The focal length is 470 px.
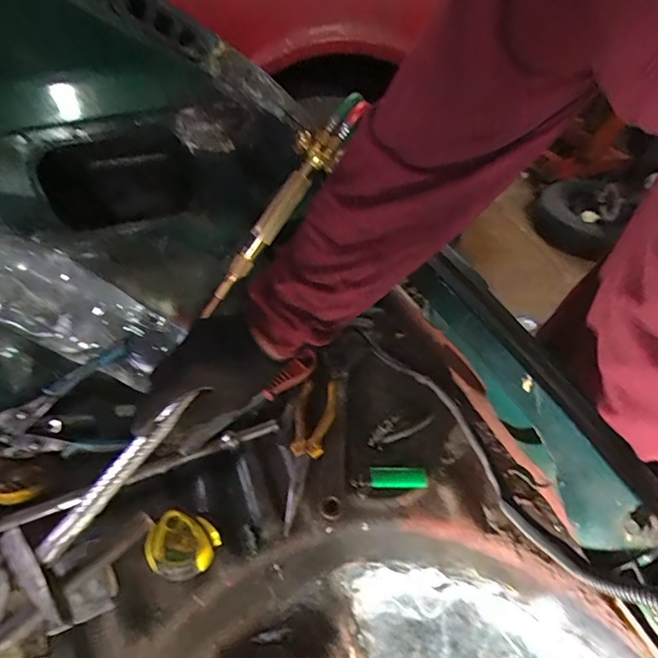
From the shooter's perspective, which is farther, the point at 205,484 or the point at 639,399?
the point at 205,484

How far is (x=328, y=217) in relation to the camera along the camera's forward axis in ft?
1.361

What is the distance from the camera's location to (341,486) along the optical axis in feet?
1.829

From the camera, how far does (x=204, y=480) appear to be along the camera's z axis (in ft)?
1.888

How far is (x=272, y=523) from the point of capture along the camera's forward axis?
536 mm

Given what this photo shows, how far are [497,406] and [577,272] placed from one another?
6.043 ft

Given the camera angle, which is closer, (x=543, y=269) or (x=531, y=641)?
(x=531, y=641)

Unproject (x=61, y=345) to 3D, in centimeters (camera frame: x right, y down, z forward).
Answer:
(-32.5, 2.0, 57.3)

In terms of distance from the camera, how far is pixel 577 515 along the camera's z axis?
1.122ft

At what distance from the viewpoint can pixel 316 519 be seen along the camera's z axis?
21.39 inches

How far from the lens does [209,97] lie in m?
0.560

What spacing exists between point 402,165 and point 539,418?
230 millimetres

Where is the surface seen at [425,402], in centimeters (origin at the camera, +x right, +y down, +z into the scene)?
(13.3, 10.2, 65.5)

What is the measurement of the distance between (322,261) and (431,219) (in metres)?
0.103

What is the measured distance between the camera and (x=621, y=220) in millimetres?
2086

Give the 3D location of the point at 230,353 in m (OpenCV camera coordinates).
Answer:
(-0.097, 0.024, 0.465)

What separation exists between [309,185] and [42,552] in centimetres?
51.0

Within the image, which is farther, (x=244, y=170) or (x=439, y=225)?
(x=244, y=170)

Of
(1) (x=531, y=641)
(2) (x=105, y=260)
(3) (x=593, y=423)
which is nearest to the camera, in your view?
(3) (x=593, y=423)

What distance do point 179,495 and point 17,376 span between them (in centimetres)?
24.2

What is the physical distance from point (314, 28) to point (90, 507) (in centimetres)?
135.8

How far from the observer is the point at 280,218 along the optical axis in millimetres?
636

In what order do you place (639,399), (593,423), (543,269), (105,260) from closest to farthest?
(639,399), (593,423), (105,260), (543,269)
